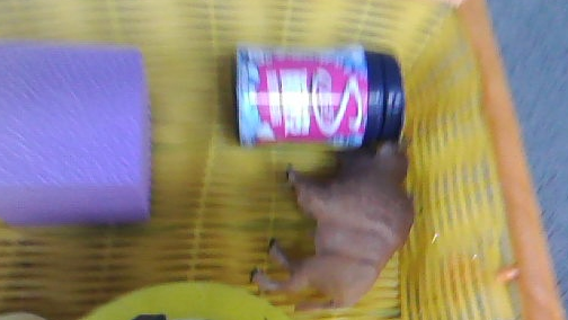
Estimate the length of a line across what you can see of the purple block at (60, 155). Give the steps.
Real span ~ 7.3 cm
Edge pixels: (60, 44), (60, 223)
Span in the image = 223 - 44 = 179 px
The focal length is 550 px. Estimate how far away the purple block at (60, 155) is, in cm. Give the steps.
Depth = focal length * real span / span in the image = 550 * 7.3 / 179 = 22.4 cm
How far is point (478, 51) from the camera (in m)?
0.264
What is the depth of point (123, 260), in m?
0.258
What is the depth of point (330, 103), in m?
0.256
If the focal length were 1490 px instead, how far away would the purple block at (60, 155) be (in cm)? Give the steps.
Depth = focal length * real span / span in the image = 1490 * 7.3 / 179 = 60.8 cm
